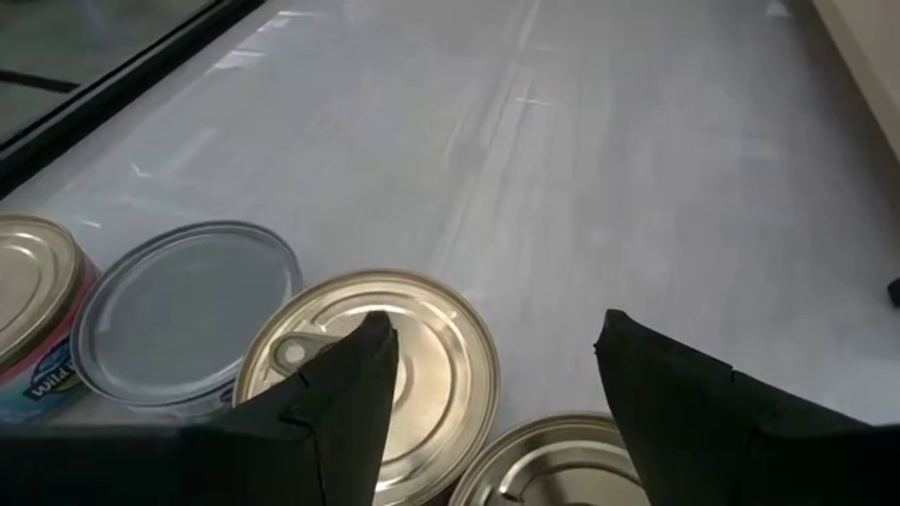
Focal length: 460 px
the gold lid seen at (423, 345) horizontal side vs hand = left
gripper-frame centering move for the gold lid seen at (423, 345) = 0.8 in to the left / 1.1 in down
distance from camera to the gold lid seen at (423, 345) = 6.3 in
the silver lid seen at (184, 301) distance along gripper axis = 2.7 in
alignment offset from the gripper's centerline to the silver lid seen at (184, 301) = 4.7 in to the left / 0.9 in down
